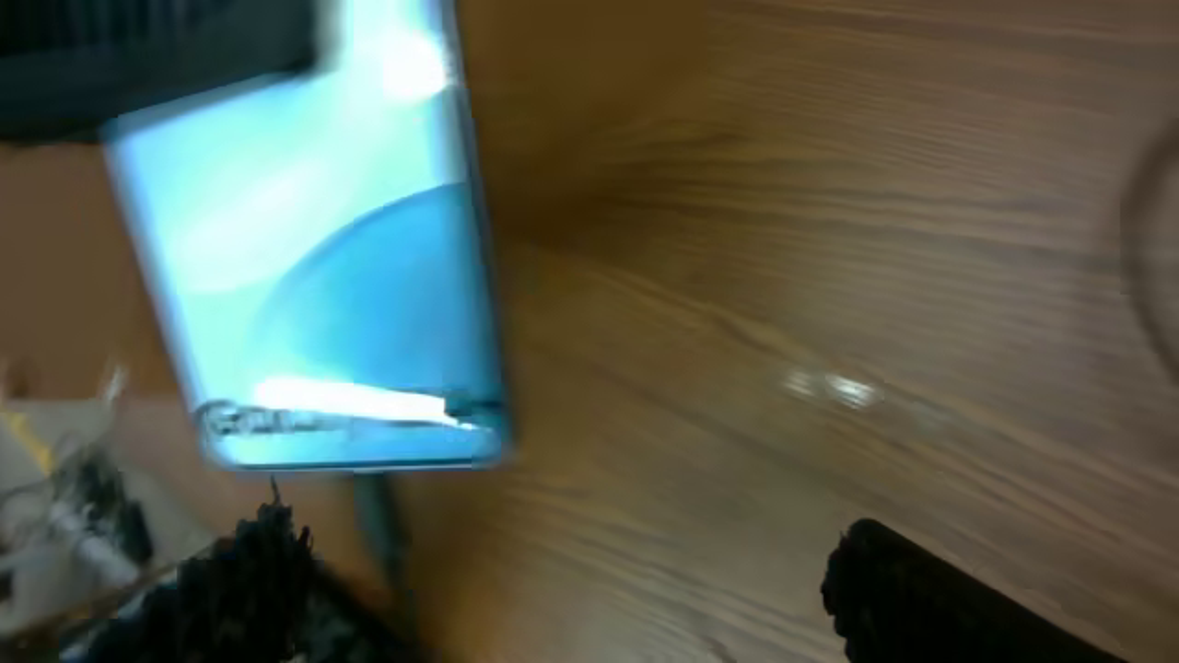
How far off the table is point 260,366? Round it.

13 inches

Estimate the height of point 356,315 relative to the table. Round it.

13 inches

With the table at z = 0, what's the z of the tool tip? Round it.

13 inches

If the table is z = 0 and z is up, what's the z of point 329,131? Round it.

13 inches

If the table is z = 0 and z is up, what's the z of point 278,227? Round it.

13 inches

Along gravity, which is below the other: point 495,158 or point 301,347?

point 495,158

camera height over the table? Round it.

16 inches

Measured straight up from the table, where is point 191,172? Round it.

14 inches

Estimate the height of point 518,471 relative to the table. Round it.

0 inches

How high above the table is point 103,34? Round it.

14 inches

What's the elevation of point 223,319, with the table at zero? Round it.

13 inches

